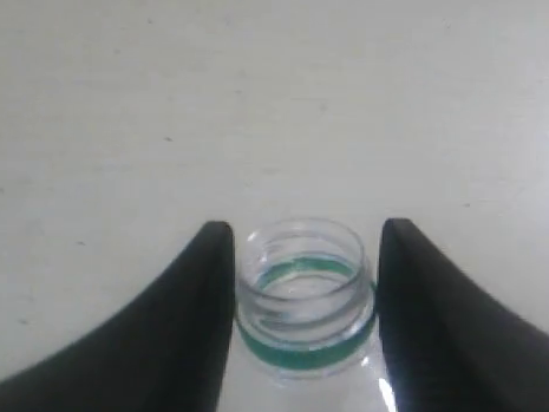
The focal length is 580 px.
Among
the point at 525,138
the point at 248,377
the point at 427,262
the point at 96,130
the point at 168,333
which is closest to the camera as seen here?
the point at 168,333

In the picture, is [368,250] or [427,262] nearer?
[427,262]

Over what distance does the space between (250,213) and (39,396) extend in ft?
0.487

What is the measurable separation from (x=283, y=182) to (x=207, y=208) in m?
0.031

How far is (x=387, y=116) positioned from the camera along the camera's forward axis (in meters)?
0.237

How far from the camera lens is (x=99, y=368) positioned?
77 mm

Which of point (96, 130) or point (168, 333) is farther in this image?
point (96, 130)

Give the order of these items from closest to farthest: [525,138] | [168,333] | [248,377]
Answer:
1. [168,333]
2. [248,377]
3. [525,138]

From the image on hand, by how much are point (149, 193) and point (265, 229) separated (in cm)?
4.6

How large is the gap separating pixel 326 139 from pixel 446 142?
2.45 inches

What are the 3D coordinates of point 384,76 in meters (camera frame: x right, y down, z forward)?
(0.045, -0.053, 0.233)

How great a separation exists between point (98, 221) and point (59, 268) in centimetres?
1.8

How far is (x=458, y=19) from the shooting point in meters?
0.245

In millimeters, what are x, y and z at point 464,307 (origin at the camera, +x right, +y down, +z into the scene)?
(30, 16, 91)

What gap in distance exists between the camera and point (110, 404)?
6.8 cm

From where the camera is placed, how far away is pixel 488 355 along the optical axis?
3.04 inches

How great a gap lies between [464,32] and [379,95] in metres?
0.053

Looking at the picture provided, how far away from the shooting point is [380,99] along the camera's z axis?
234mm

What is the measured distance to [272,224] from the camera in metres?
0.222

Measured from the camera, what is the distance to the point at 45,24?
0.588 ft

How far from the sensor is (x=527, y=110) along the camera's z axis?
271 millimetres

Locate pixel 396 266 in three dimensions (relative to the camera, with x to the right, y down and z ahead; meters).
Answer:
(0.025, 0.012, 0.119)

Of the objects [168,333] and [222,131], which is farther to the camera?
[222,131]
